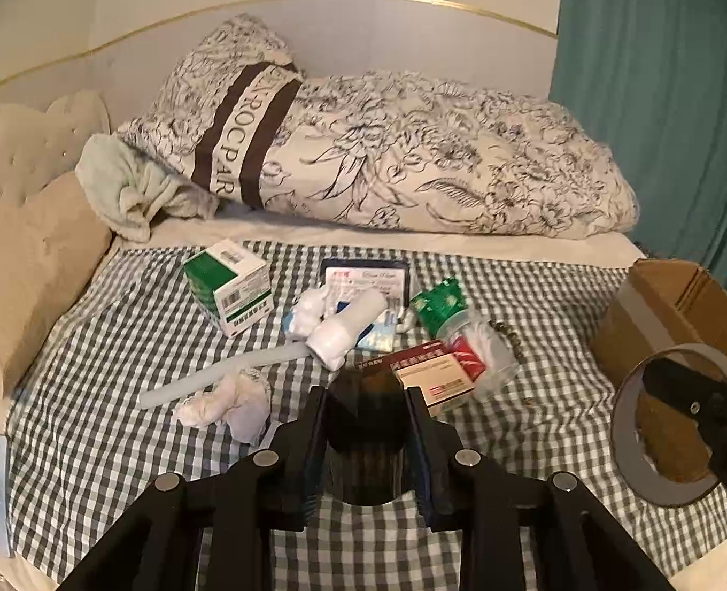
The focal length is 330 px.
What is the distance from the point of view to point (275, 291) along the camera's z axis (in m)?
0.45

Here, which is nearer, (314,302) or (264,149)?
(314,302)

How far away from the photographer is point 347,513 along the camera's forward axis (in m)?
0.23

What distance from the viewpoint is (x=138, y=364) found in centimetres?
33.5

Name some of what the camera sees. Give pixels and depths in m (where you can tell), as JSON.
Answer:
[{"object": "red-beige medicine box", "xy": [430, 374], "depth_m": 0.320}, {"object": "checked bedspread", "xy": [108, 428], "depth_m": 0.262}, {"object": "beige pillow", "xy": [12, 267]}, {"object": "teal curtain", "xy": [697, 106]}, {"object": "green packet", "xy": [441, 299], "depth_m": 0.398}, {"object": "green-white box", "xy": [229, 283], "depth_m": 0.348}]

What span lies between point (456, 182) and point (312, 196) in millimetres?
252

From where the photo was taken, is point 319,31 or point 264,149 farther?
point 319,31

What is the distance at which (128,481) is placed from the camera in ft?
0.73

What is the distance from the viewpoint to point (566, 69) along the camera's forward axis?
932 millimetres

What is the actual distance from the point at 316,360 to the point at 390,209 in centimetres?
30.1

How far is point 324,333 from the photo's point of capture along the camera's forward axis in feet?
1.10

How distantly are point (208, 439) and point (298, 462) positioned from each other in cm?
26.6

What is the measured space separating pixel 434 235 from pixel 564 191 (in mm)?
317

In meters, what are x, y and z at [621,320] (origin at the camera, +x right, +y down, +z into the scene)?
(0.323, 0.026, 0.319)

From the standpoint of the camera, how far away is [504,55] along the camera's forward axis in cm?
91.9

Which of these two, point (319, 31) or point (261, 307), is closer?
point (261, 307)

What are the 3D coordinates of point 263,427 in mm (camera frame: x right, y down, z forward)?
(-95, 125, 287)

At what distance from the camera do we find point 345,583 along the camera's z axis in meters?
0.18
